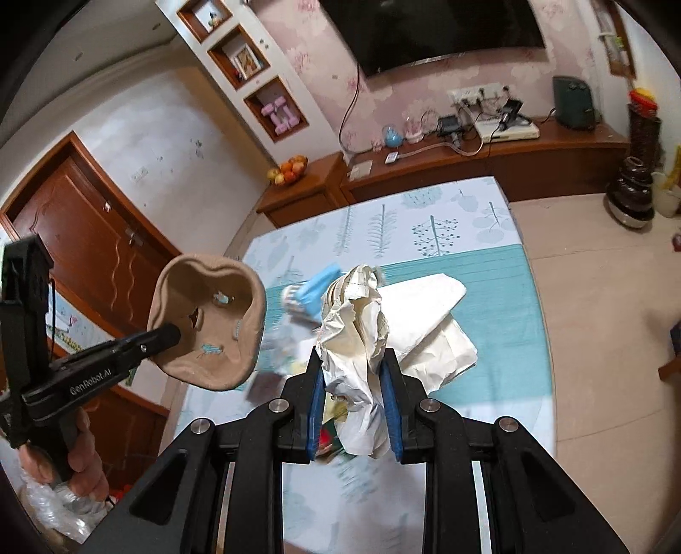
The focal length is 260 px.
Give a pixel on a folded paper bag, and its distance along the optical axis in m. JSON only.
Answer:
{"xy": [430, 324], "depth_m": 0.134}

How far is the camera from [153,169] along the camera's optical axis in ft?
5.521

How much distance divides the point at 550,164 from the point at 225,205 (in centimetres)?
292.1

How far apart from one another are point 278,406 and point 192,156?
2.946m

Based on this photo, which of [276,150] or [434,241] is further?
[276,150]

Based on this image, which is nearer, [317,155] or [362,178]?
[362,178]

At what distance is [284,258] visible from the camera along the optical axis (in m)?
0.594

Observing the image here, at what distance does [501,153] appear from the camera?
1036 millimetres

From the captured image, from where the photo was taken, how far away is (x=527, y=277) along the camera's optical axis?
29.5cm

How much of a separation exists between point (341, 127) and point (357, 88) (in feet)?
1.040

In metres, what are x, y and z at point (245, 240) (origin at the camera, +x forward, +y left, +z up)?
(2.576, 1.102, 0.531)

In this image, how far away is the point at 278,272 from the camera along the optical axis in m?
0.565

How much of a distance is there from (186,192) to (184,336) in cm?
256.0

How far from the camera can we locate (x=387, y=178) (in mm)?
1319

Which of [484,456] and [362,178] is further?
[362,178]

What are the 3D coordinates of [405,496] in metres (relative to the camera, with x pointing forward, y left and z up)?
(0.206, -0.059, -0.217)

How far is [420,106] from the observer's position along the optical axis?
130.6 cm

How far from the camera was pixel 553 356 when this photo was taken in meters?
0.741
